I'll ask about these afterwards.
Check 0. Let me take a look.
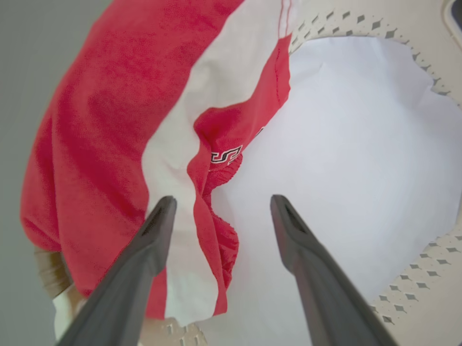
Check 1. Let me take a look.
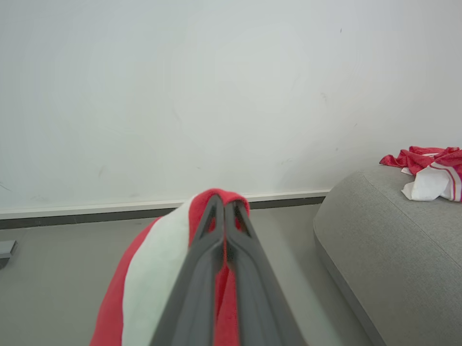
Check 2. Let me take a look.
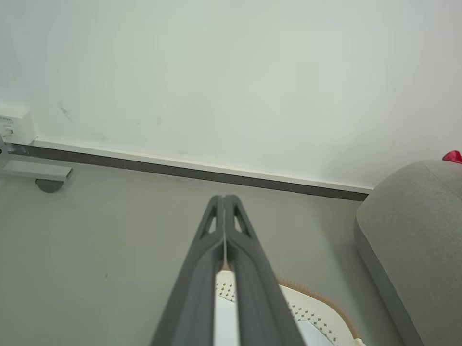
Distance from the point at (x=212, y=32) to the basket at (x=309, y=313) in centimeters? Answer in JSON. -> {"value_cm": 64.7}
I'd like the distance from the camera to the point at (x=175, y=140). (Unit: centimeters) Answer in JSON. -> {"value_cm": 73.4}
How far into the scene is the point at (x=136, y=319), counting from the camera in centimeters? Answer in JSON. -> {"value_cm": 44.2}
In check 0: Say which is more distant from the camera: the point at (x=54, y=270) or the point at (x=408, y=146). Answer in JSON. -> {"value": "point at (x=408, y=146)"}
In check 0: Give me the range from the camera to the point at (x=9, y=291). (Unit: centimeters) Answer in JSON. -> {"value_cm": 24.0}
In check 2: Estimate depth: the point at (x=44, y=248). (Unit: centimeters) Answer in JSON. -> {"value_cm": 51.0}
